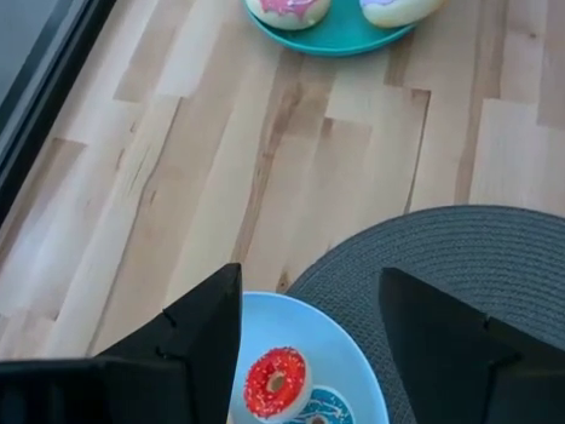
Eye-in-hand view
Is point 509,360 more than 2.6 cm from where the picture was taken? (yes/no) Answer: Yes
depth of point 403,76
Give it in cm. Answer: About 35.6 cm
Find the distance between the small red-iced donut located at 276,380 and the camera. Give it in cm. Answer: About 25.7 cm
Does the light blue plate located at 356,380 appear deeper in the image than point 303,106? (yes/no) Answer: No
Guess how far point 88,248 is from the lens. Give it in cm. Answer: About 34.4 cm
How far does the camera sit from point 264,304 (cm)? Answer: About 29.0 cm
